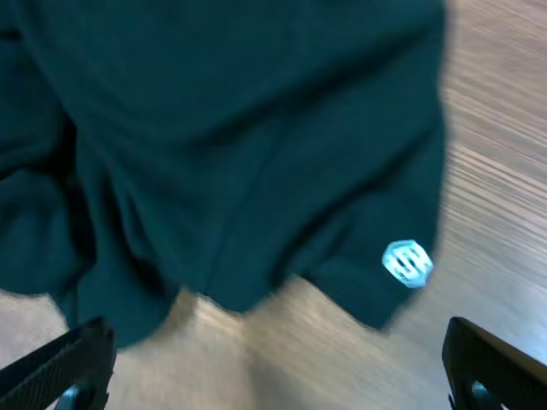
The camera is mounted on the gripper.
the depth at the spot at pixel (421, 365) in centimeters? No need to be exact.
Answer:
17 cm.
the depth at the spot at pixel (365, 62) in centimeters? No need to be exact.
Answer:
13 cm.
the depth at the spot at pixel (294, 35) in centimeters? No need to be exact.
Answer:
13 cm.
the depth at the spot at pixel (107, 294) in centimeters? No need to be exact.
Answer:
15 cm.
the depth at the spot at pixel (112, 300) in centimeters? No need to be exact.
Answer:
15 cm.
